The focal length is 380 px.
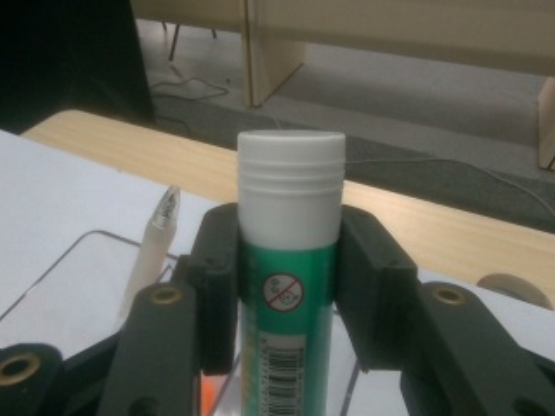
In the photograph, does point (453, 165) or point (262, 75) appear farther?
point (262, 75)

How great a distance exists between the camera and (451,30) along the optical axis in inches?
50.54

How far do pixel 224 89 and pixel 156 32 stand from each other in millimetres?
987

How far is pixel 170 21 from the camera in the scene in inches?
64.66

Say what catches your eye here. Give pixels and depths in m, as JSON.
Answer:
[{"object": "white pen", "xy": [150, 248], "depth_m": 0.146}, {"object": "green glue stick", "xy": [288, 260], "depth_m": 0.074}]

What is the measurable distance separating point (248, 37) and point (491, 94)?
1179 mm

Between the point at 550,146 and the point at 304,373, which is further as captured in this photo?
the point at 550,146

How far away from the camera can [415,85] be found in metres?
1.908

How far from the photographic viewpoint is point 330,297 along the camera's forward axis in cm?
8.3

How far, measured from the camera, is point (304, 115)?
171.9 cm

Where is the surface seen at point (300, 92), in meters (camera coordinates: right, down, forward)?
(0.112, -0.569, 1.869)

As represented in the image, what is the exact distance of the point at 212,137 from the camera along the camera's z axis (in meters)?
1.597

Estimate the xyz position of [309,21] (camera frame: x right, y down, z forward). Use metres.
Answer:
(0.121, -0.716, 1.454)

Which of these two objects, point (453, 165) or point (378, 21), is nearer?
point (378, 21)

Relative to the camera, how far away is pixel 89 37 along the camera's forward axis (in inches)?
40.43

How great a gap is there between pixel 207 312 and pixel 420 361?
1.57 inches

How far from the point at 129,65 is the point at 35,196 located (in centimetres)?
101.4

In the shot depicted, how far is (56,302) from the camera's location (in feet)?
0.506
